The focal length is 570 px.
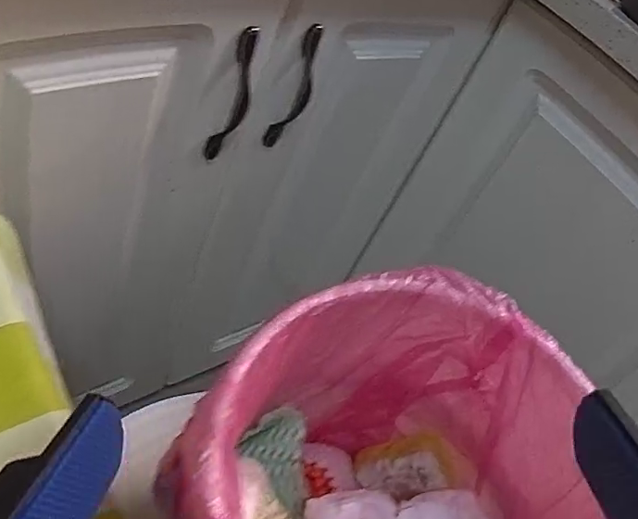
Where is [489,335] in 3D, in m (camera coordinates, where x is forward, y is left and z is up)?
(0.322, -0.099, -0.045)

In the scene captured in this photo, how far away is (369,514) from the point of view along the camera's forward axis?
0.328m

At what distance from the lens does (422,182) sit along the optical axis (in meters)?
0.745

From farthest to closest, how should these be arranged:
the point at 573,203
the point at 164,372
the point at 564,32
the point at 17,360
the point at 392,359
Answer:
the point at 164,372
the point at 573,203
the point at 564,32
the point at 392,359
the point at 17,360

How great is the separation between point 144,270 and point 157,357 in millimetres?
196

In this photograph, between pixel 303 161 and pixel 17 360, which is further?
pixel 303 161

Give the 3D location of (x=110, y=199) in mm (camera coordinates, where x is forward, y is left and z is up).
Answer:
(449, 172, 48)

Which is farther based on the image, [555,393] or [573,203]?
[573,203]

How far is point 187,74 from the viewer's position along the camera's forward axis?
400 millimetres

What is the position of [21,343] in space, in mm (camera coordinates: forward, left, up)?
(277, 160, -46)

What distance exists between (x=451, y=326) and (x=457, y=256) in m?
0.430

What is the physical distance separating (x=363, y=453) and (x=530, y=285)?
14.26 inches

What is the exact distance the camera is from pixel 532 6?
55.0 cm

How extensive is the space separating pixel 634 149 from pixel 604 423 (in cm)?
52.1

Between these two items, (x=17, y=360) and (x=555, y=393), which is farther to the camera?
(x=555, y=393)

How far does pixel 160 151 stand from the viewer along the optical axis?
17.54 inches

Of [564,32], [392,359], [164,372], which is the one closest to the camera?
[392,359]

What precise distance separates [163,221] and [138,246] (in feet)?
0.116

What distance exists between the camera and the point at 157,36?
1.167 feet

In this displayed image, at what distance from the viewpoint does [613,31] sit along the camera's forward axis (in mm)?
472

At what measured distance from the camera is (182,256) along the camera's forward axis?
1.902 ft

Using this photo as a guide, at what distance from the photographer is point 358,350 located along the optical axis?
13.13 inches

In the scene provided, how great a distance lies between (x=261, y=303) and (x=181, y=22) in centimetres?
48.9
